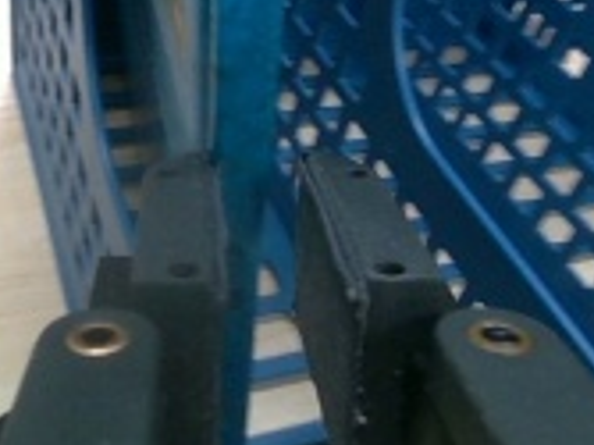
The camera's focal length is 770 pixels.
Operator: i need the depth for the blue file rack located at (567, 44)
Answer in centimetres. Round it.
Robot: 27
Operator: What distance is the surface at (136, 421) from the camera at in centimetres? Round it.
Robot: 6
Operator: Quick one: depth of the surface at (62, 393) in centimetres? Round it.
Robot: 6
Operator: The surface at (513, 233) nearer to the lens than the surface at (126, 347)? True or false?
Robot: False
Operator: Which sits further from the lens, the surface at (353, 318) or the surface at (5, 215)?
Robot: surface at (5, 215)
